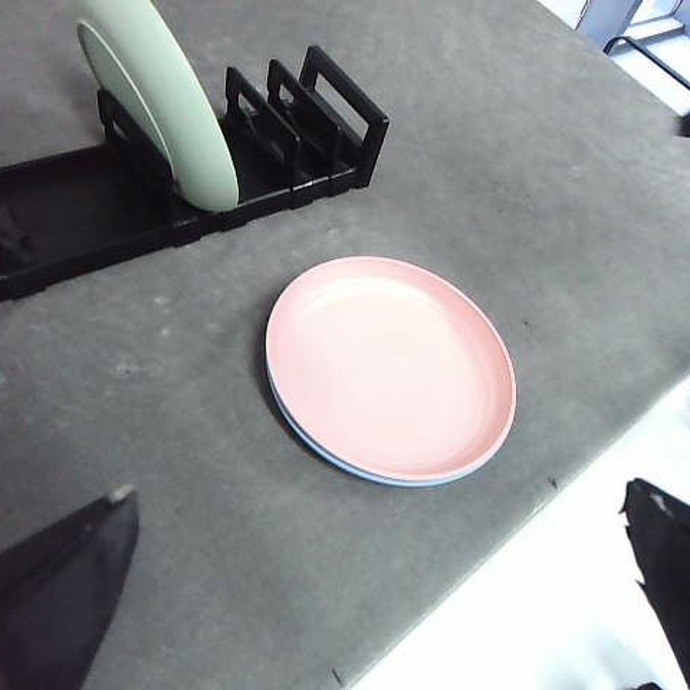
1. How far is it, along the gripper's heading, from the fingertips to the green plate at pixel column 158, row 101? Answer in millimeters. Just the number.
340
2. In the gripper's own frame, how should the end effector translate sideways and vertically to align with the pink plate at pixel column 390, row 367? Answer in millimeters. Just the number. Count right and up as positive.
(4, -129)
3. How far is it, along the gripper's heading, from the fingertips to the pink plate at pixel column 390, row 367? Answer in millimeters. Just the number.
381
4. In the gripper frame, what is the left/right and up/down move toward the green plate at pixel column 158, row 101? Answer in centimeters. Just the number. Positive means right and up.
(-14.4, 7.1)
